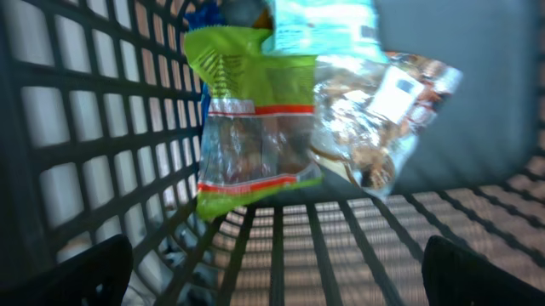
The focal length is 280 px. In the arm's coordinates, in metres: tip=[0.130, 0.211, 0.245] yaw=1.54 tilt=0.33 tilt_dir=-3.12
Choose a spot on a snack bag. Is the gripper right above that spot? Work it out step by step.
Snack bag: pixel (258, 164)
Spot straight below the gripper: (275, 166)
Gap right in the picture ≈ -0.016 m
Gap up in the picture ≈ 0.003 m
Picture right, in the arm's axes = (cos(yaw), sin(yaw)) = (cos(1.54), sin(1.54)) = (0.031, 1.000)
Picture up, in the arm's axes = (-sin(yaw), cos(yaw)) = (-1.000, 0.031)
Move = gap right * picture right + gap up * picture up = -0.016 * (0.031, 1.000) + 0.003 * (-1.000, 0.031) = (-0.003, -0.016) m
New position = tip + move = (0.130, 0.211) + (-0.003, -0.016) = (0.127, 0.195) m
Length of the move = sqrt((-0.003)^2 + (-0.016)^2) = 0.016 m
Lined up (within 0.02 m)? 0.016 < 0.02, so yes
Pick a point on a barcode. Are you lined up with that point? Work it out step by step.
Barcode: pixel (404, 85)
Spot straight below the gripper: (275, 166)
Gap right in the picture ≈ 0.134 m
Gap up in the picture ≈ 0.083 m
Picture right, in the arm's axes = (cos(yaw), sin(yaw)) = (cos(1.54), sin(1.54)) = (0.031, 1.000)
Picture up, in the arm's axes = (-sin(yaw), cos(yaw)) = (-1.000, 0.031)
Move = gap right * picture right + gap up * picture up = 0.134 * (0.031, 1.000) + 0.083 * (-1.000, 0.031) = (-0.079, 0.137) m
New position = tip + move = (0.130, 0.211) + (-0.079, 0.137) = (0.051, 0.348) m
Length of the move = sqrt((-0.079)^2 + 0.137^2) = 0.158 m
Lined up (within 0.02 m)? 0.158 >= 0.02, so no
